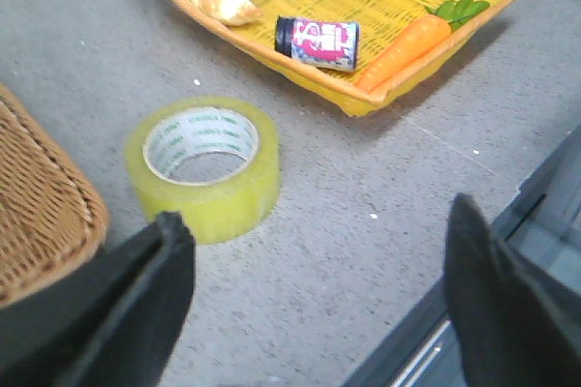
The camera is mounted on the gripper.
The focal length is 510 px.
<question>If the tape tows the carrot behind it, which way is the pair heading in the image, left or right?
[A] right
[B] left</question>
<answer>B</answer>
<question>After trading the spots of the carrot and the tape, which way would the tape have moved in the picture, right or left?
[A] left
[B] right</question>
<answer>B</answer>
